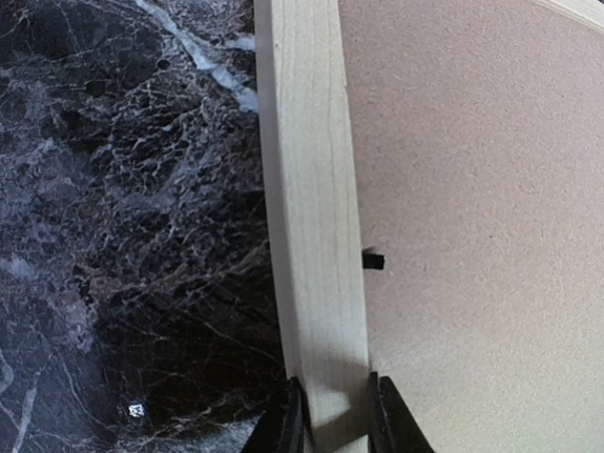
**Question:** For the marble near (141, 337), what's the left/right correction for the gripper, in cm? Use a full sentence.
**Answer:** The lateral offset of the marble near (141, 337) from the gripper fingertips is 5.7 cm left.

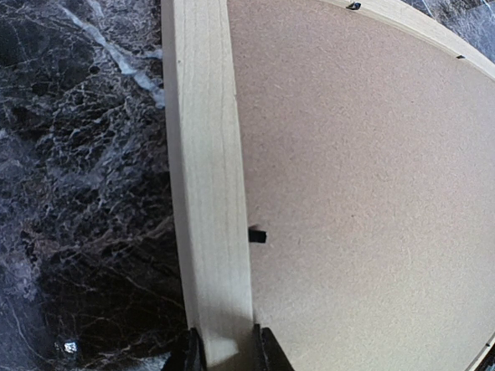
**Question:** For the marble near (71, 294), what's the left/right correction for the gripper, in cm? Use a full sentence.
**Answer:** The lateral offset of the marble near (71, 294) from the gripper fingertips is 5.7 cm left.

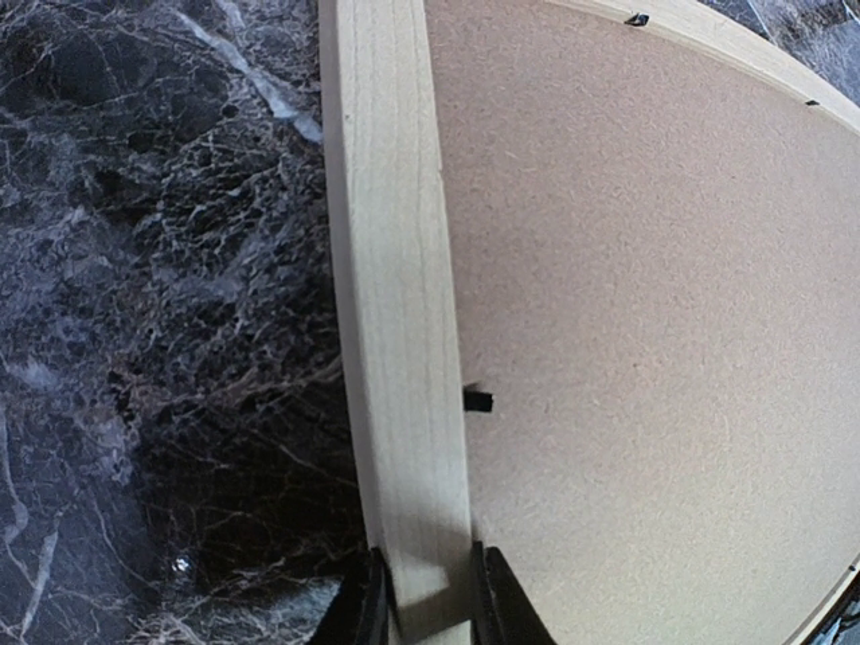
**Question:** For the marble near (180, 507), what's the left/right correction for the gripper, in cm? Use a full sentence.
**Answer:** The lateral offset of the marble near (180, 507) from the gripper fingertips is 5.8 cm left.

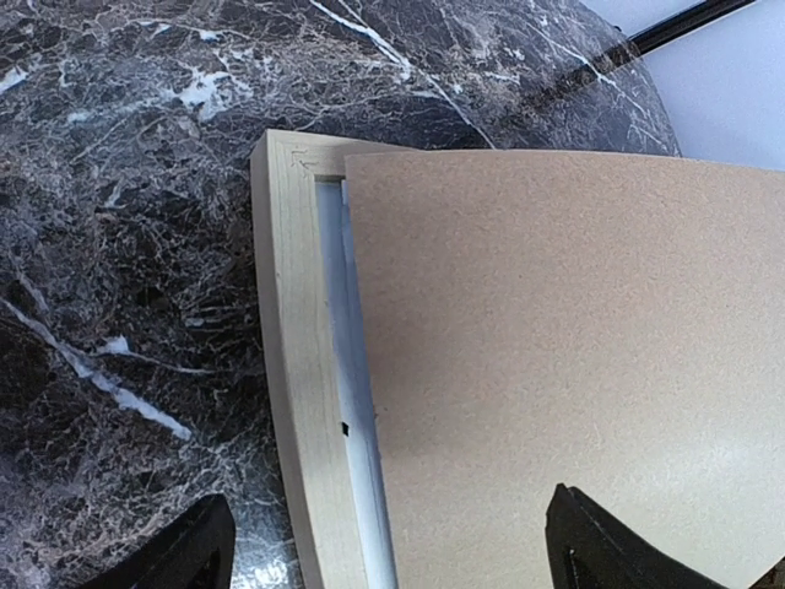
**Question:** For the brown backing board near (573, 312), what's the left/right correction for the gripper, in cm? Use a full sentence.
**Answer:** The lateral offset of the brown backing board near (573, 312) from the gripper fingertips is 7.8 cm right.

